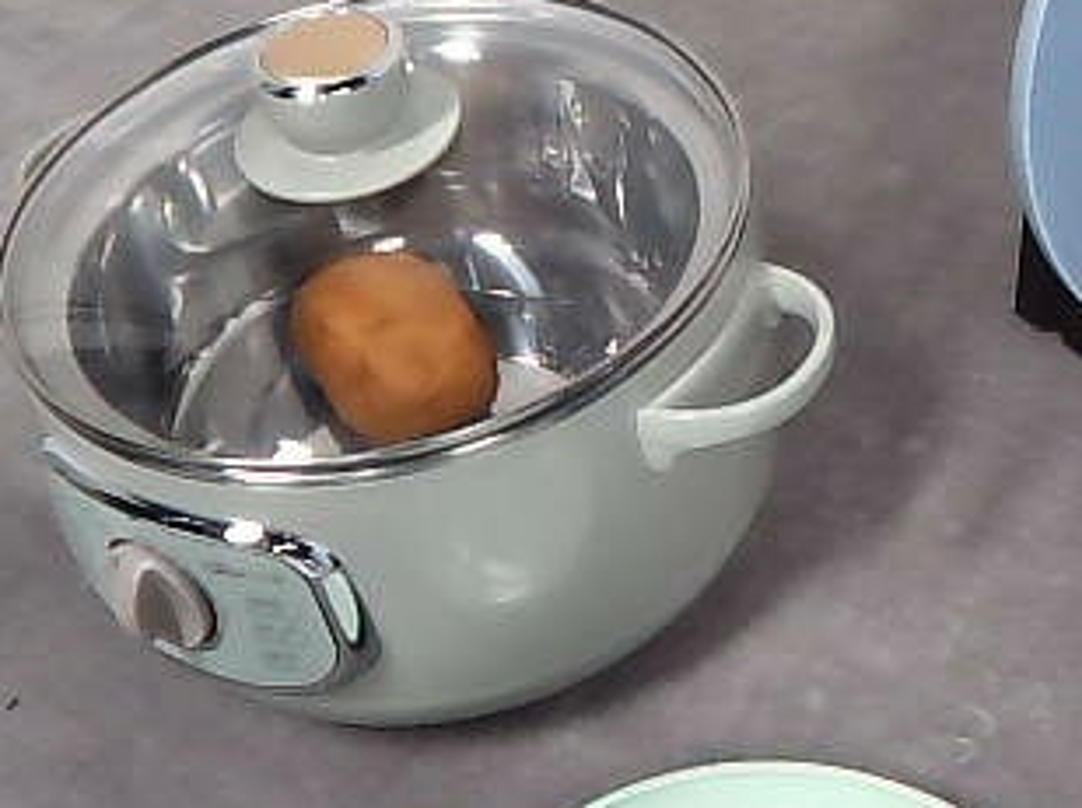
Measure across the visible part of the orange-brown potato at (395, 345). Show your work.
Real span ≈ 5.6 cm
Edges: (321, 382), (468, 309)
Apparent span = √((468 - 321)² + (382 - 309)²) = 164 px
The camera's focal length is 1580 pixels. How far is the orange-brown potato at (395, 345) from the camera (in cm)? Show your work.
Distance = focal length × real span / apparent span = 1580 × 5.6 / 164 = 54.0 cm
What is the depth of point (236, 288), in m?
0.591
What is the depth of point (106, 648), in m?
0.574
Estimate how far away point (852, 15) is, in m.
0.775
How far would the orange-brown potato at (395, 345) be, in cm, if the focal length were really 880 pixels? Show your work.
Distance = focal length × real span / apparent span = 880 × 5.6 / 164 = 30.0 cm
